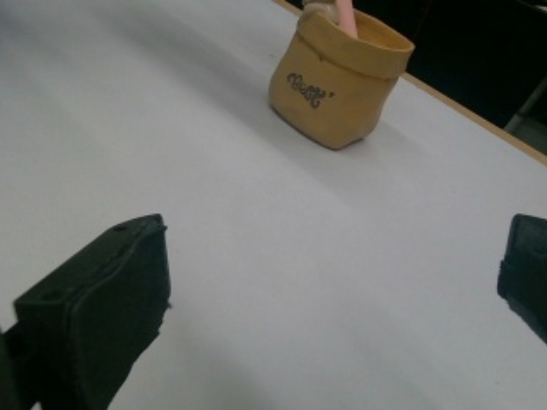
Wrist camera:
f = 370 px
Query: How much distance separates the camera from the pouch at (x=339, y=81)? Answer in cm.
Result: 23.2 centimetres, roughly.
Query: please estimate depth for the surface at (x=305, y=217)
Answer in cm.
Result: That's 20.3 centimetres.
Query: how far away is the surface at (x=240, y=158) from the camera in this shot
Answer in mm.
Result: Maybe 229 millimetres.
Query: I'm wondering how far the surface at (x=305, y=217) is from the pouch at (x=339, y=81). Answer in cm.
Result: Close to 9.3 centimetres.
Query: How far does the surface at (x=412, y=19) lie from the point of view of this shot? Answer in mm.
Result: Maybe 1768 millimetres.
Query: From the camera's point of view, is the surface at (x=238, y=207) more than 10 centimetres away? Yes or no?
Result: yes
